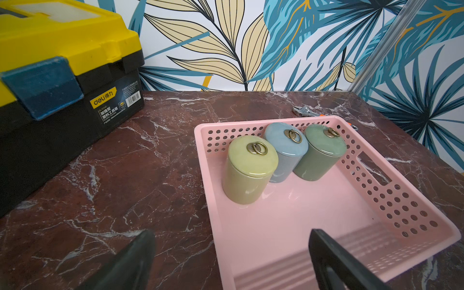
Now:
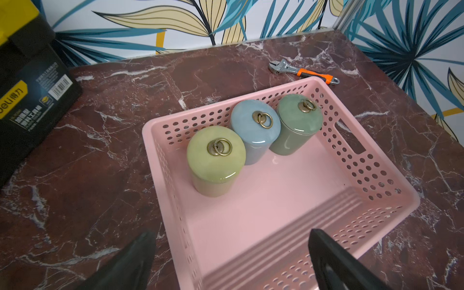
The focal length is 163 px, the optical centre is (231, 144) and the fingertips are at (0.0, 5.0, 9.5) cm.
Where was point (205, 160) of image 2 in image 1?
[244, 155]
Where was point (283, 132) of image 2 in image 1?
[310, 152]
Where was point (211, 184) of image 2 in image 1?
[246, 179]
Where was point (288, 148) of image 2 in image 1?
[314, 172]
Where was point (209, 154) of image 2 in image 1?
[248, 151]
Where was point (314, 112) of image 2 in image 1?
[338, 139]
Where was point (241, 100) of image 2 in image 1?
[272, 122]
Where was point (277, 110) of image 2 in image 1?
[305, 134]
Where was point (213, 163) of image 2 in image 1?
[251, 158]
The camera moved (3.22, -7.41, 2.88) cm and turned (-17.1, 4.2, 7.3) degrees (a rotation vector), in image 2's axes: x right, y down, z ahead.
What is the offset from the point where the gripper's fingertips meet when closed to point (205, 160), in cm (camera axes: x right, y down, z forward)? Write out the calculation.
In image 1: (244, 155)
Lens distortion: small
Corrected for the turn = (244, 155) rotated by (17.1, -4.2, -7.3) degrees = (230, 105)
Disparity in y = 105 - 160 = -55 px
Pixels from centre = 105 - 144 = -39 px
Depth = (focal length * move down - pixels from centre * move ahead) / disparity = (163 * (-7.41) - (-39) * 2.88) / (-55) = (-1207.83 - (-112.32)) / (-55) = -1095.51 / (-55) = 19.9 cm
Right of the camera = (x - centre x) * depth / focal length = (205 - 231) * 19.9 / 163 = -3.2 cm
Down from the camera = (y - centre y) * depth / focal length = (160 - 144) * 19.9 / 163 = 2.0 cm
From the fingertips = (right, down, depth) - fingertips = (-3.2, 2.0, 19.9) - (0.0, 5.0, 9.5) = (-3.2, -3.0, 10.4) cm
Between the fingers? no
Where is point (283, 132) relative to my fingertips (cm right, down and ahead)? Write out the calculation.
In image 1: (310, 152)
Lens distortion: small
Corrected for the turn = (310, 152) rotated by (17.1, -4.2, -7.3) degrees = (296, 94)
Disparity in y = 94 - 132 = -38 px
Pixels from centre = 94 - 144 = -50 px
Depth = (focal length * move down - pixels from centre * move ahead) / disparity = (163 * (-7.41) - (-50) * 2.88) / (-38) = (-1207.83 - (-144)) / (-38) = -1063.83 / (-38) = 28.0 cm
Right of the camera = (x - centre x) * depth / focal length = (283 - 231) * 28.0 / 163 = 8.9 cm
Down from the camera = (y - centre y) * depth / focal length = (132 - 144) * 28.0 / 163 = -2.1 cm
From the fingertips = (right, down, depth) - fingertips = (8.9, -2.1, 28.0) - (0.0, 5.0, 9.5) = (8.9, -7.1, 18.5) cm
Between the fingers? no
